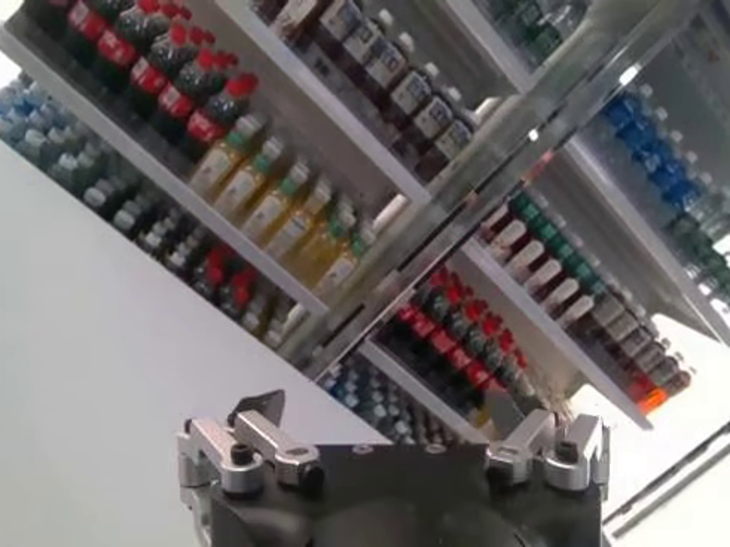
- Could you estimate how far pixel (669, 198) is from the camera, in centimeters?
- Around 128.2 centimeters.
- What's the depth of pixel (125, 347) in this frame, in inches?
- The depth is 16.9 inches.
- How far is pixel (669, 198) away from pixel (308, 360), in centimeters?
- Roughly 101.7 centimeters in a straight line.
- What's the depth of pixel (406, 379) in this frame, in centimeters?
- Roughly 126.2 centimeters from the viewpoint.
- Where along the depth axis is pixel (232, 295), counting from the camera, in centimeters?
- 115.8 centimeters.
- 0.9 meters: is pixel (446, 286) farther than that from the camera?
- Yes
